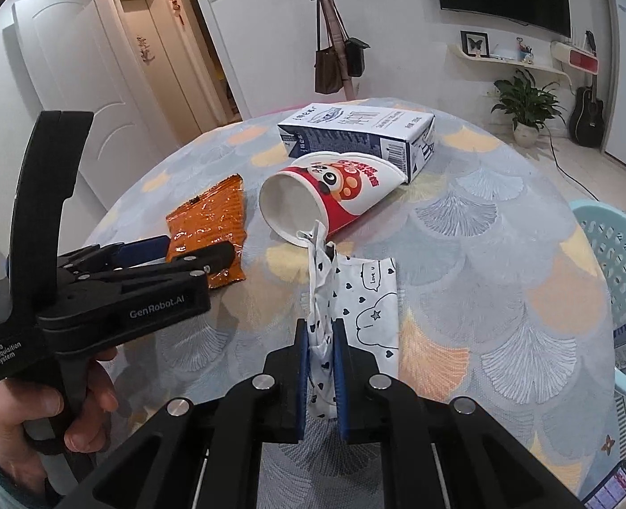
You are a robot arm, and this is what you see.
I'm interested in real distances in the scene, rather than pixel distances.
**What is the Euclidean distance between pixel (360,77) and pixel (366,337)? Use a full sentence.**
The real-world distance between pixel (360,77) and pixel (366,337) is approximately 1.67 m.

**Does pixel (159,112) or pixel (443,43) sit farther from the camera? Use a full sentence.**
From the camera's viewpoint, the farther of pixel (159,112) and pixel (443,43) is pixel (159,112).

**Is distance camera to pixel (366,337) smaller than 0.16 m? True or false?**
true

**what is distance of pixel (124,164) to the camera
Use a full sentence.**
The camera is separated from pixel (124,164) by 1.36 m.

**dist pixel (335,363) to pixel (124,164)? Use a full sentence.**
The straight-line distance between pixel (335,363) and pixel (124,164) is 1.85 m.

